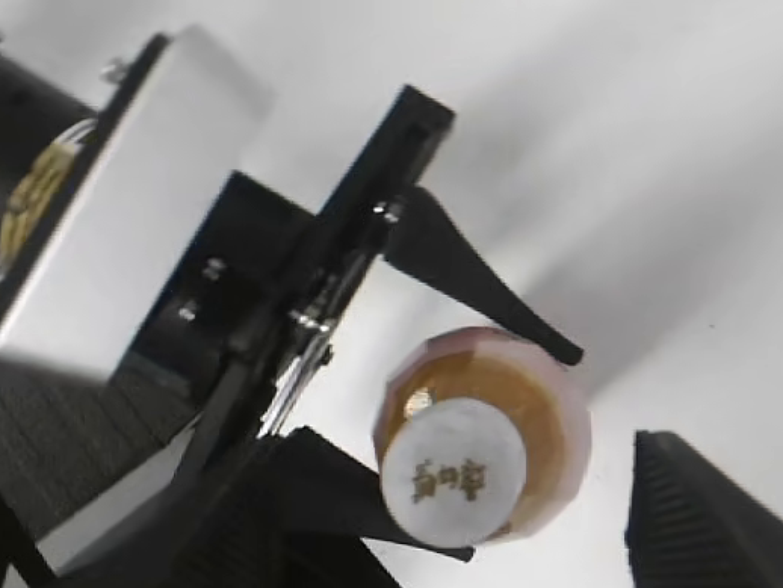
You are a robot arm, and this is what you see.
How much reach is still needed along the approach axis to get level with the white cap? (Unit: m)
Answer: about 0.031 m
